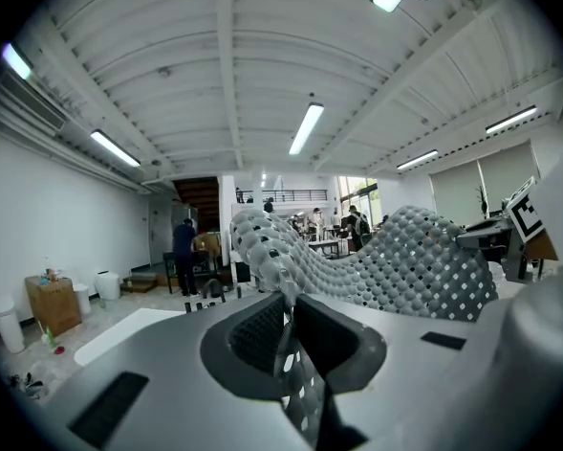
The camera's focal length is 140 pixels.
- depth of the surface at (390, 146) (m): 2.6
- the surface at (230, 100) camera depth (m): 1.3
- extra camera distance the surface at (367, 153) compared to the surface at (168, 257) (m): 0.6
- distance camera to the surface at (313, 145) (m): 2.7
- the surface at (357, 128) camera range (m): 1.9
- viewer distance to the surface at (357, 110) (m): 1.7
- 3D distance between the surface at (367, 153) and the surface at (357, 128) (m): 1.5
